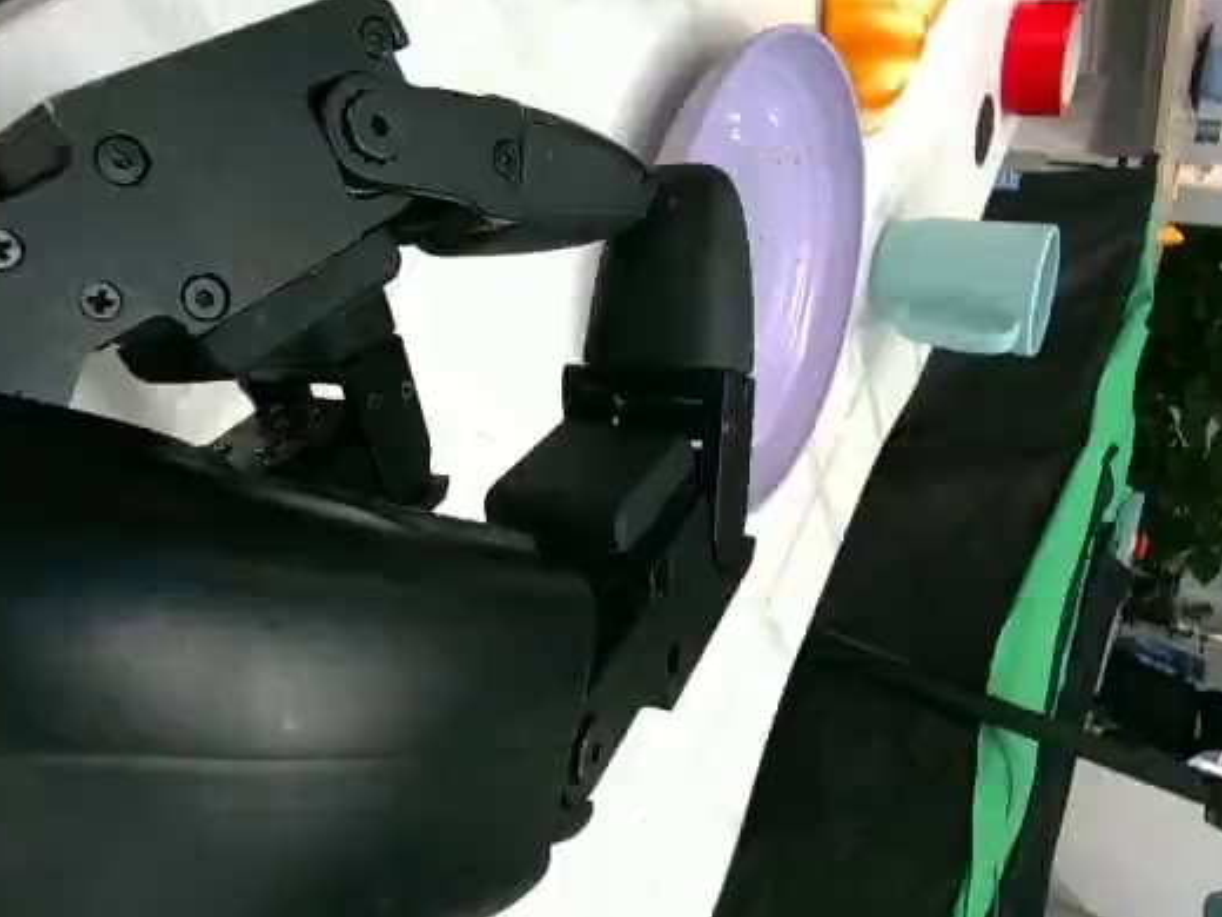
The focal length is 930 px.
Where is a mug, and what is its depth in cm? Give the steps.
Location: (962, 283)
Edge pixels: (960, 351), (967, 221)
Apparent size = sqrt((967 - 960)^2 + (351 - 221)^2) = 130 px
True size: about 7.7 cm
Distance = focal length * true size / apparent size = 930 * 7.7 / 130 = 55.1 cm
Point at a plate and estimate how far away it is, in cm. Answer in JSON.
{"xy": [774, 118], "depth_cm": 38.4}
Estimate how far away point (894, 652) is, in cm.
88.0
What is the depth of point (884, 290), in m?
0.552
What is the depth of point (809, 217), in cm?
42.5
